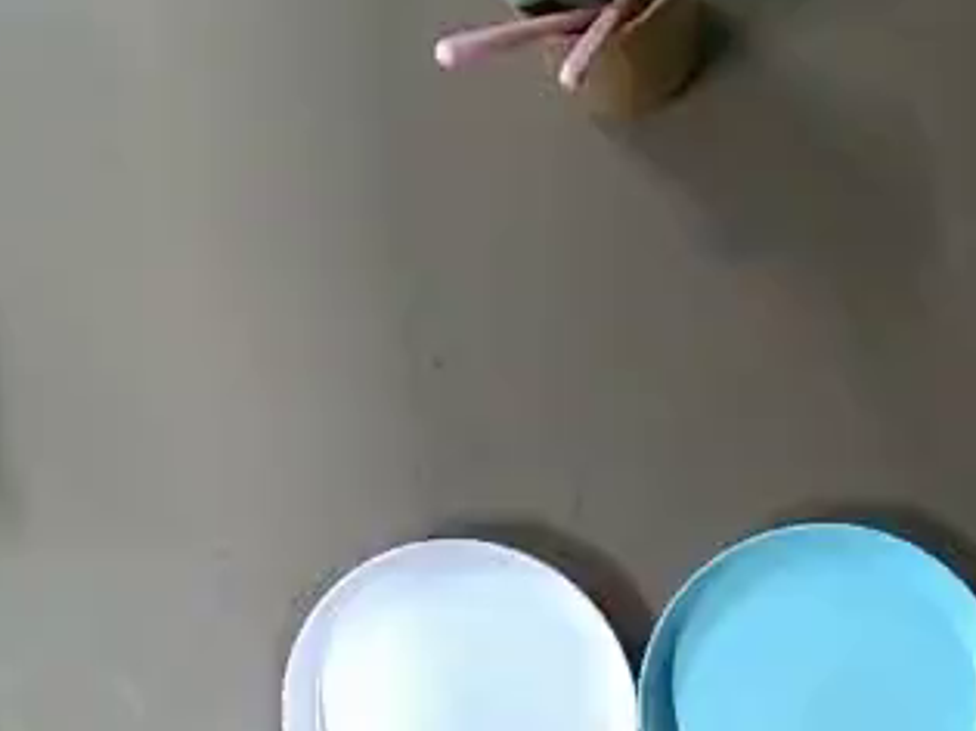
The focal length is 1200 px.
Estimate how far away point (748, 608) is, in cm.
60.0
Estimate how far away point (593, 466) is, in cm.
60.8
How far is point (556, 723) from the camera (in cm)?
61.7
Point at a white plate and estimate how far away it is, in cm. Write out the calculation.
Pixel: (463, 713)
Edges: (283, 718), (636, 718)
Size in pixels = 636 − 283 = 353 px
Real size ≈ 18.4 cm
Depth = focal length × real size / size in pixels = 1200 × 18.4 / 353 = 62.5 cm
